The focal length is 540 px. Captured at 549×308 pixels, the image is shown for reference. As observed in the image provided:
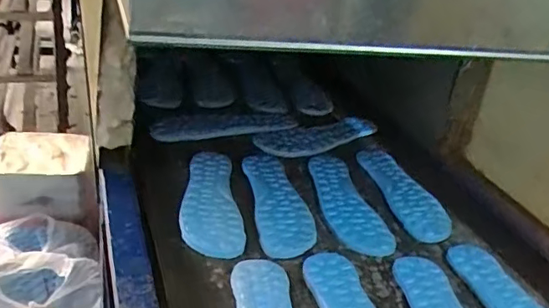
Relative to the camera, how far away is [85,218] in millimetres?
1424

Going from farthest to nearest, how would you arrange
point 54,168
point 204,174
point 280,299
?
point 54,168
point 204,174
point 280,299

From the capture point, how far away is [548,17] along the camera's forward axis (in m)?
0.557

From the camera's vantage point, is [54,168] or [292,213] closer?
[292,213]

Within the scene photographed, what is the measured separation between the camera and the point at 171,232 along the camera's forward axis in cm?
67.4

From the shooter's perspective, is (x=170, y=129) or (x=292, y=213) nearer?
(x=292, y=213)

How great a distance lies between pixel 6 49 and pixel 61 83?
30.97 inches

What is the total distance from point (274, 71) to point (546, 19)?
48.8 centimetres

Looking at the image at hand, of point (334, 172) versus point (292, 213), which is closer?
point (292, 213)

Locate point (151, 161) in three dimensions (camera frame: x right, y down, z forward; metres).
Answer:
(-0.187, 0.011, 0.821)

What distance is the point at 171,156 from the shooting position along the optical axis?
839 mm

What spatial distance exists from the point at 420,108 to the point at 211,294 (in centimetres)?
55.8

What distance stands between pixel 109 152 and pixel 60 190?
728 millimetres

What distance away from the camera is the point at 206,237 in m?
0.663

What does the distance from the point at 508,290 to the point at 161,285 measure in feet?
1.347

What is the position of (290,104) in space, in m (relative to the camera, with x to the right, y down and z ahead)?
(0.031, -0.095, 1.035)

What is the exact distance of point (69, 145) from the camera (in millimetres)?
1489

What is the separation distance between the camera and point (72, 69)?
8.061ft

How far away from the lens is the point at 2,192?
1382mm

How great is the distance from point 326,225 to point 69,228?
2.995 feet

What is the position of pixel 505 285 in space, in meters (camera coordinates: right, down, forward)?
(0.283, 0.161, 0.661)

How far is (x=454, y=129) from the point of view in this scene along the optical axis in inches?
38.19

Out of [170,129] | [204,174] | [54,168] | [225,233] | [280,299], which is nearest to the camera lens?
[280,299]
